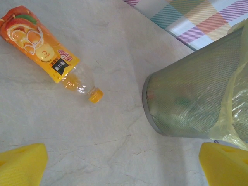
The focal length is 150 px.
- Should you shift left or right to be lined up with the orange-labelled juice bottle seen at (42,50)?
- Left.
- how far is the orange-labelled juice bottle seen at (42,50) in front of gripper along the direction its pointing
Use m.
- 0.188 m.
